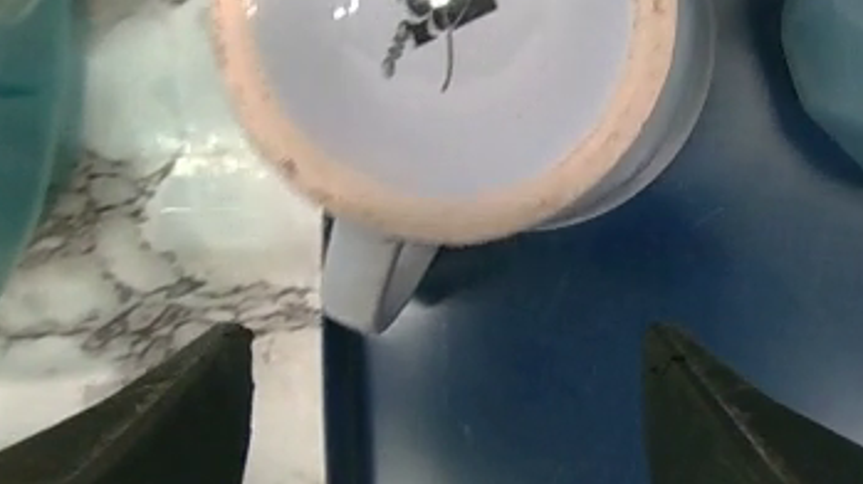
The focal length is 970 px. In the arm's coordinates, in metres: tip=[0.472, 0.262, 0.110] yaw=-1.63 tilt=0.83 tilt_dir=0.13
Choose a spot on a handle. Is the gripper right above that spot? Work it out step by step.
Handle: at (374, 272)
Where the gripper would land: (530, 282)
Gap right in the image ≈ -0.020 m
Gap up in the image ≈ 0.009 m
Image right, in the arm's axes = (cos(yaw), sin(yaw)) = (cos(-1.63), sin(-1.63)) = (-0.059, -0.998)
Image up, in the arm's axes = (-sin(yaw), cos(yaw)) = (0.998, -0.059)
Move = gap right × image right + gap up × image up = -0.020 × (-0.059, -0.998) + 0.009 × (0.998, -0.059) = (0.010, 0.019) m
Goal = tip + move = (0.472, 0.262) + (0.010, 0.019) = (0.482, 0.281) m
Length of the move = √(0.010² + 0.019²) = 0.021 m
Lined up (within 0.02 m)? 0.021 ≥ 0.02, so no
